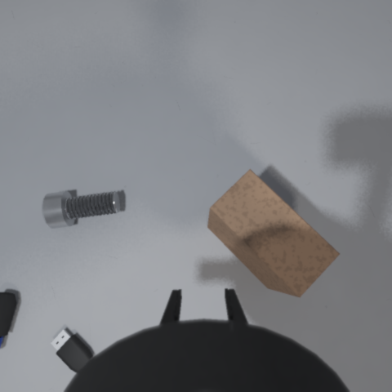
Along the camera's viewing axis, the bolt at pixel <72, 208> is 28 cm out.
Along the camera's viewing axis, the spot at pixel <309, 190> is 30 cm out.
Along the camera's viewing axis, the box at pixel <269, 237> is 20 cm out.
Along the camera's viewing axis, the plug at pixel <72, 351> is 27 cm out.
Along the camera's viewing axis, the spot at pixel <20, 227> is 30 cm out.
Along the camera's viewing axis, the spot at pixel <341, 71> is 33 cm out.
